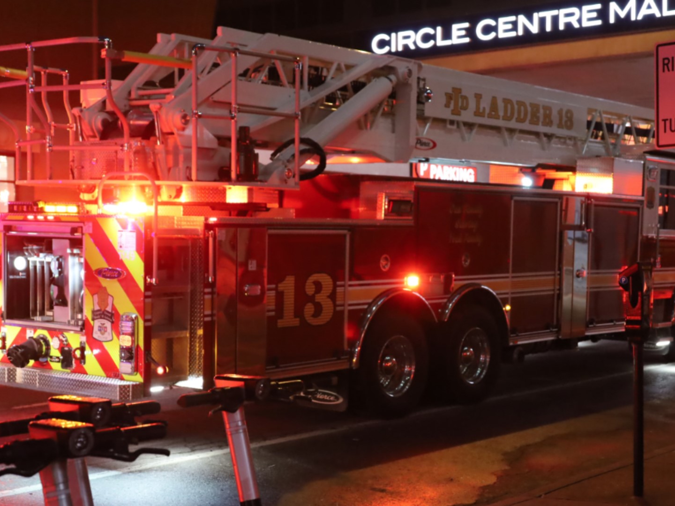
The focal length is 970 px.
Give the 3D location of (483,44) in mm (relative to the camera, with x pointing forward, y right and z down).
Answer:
(20154, 3063, -4359)

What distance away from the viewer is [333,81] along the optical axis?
927 centimetres

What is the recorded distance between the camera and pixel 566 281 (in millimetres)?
10908

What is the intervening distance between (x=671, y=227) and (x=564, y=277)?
2713 mm

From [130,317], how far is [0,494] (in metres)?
1.47

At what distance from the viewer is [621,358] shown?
13886 mm

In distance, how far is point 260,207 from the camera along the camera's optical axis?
27.6 feet

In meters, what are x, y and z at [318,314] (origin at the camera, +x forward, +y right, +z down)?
(8.26, -0.16, 0.52)

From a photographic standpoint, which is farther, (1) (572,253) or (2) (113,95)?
(1) (572,253)

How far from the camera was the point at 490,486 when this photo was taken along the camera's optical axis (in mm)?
6929

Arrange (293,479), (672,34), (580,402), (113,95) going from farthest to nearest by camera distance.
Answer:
1. (672,34)
2. (580,402)
3. (113,95)
4. (293,479)

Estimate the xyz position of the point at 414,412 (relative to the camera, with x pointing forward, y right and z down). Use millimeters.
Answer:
(9500, 753, 1569)

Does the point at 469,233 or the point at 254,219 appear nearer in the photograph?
the point at 254,219

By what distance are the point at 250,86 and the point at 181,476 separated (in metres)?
3.41

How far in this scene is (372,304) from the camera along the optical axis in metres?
8.68

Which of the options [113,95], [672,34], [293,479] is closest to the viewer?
[293,479]

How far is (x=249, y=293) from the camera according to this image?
7.53 meters

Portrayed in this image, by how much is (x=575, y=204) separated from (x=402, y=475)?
4.86m

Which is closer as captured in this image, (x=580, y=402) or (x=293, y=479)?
(x=293, y=479)

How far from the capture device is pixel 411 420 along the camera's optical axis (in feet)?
30.1

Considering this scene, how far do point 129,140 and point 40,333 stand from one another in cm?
168

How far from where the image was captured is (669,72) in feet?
22.4

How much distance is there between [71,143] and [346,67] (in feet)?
8.97
